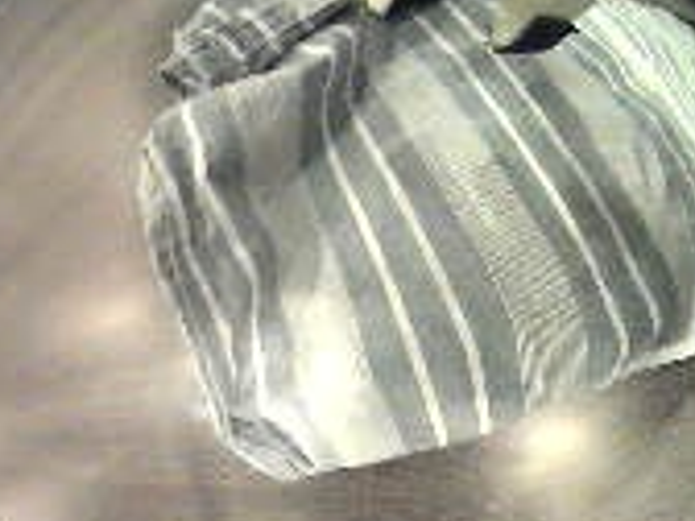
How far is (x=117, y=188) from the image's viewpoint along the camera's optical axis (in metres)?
0.140

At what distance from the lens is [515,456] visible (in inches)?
3.95

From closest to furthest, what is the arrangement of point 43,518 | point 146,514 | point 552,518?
point 552,518 < point 146,514 < point 43,518

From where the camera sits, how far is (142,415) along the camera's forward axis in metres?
0.127

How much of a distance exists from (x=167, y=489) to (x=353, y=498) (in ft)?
0.367

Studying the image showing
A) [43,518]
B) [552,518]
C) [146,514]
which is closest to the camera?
[552,518]

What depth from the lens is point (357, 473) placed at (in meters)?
0.109

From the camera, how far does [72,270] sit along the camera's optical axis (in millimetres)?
143

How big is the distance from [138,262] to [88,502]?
0.662 feet

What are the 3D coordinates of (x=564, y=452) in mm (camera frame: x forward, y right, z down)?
(97, 93, 68)

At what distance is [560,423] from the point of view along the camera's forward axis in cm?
9.9

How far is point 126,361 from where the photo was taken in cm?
13.1

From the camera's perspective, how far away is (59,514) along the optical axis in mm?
138

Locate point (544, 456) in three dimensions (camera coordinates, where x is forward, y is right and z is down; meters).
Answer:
(0.098, 0.084, 0.070)

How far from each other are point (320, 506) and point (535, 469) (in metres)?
0.097

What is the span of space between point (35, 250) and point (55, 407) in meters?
0.115

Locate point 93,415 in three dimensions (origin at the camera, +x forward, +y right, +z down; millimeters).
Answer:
(134, -158, 85)

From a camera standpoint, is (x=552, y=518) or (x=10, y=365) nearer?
(x=552, y=518)

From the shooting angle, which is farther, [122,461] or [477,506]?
[122,461]

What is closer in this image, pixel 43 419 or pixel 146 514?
pixel 146 514

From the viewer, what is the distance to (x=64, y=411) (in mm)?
139

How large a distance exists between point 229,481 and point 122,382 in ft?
0.271

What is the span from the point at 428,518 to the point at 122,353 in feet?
0.574
